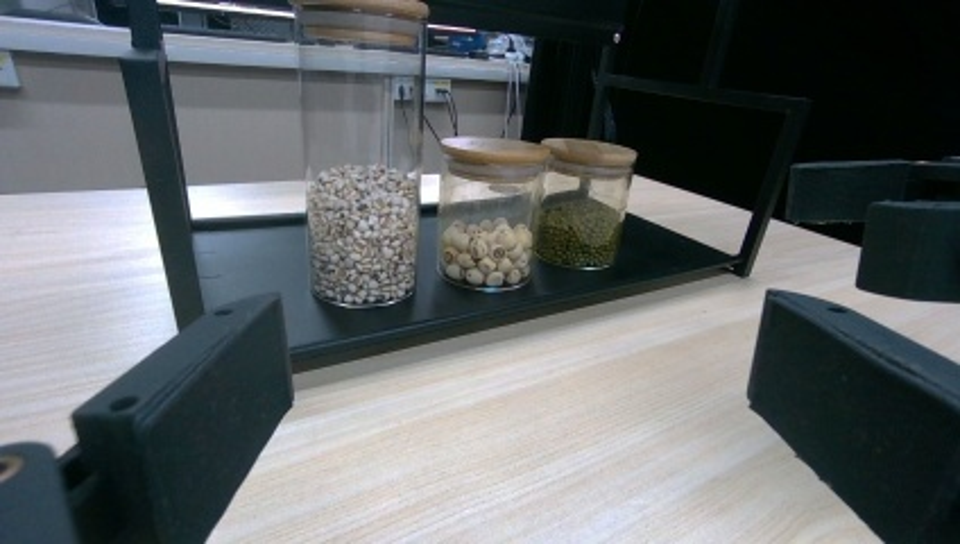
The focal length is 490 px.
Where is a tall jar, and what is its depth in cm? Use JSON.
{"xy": [361, 37], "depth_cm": 25.6}
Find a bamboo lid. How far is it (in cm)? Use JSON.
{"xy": [580, 153], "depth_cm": 38.3}
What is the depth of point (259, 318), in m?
0.08
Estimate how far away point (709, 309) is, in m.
0.39
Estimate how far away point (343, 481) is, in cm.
19.8
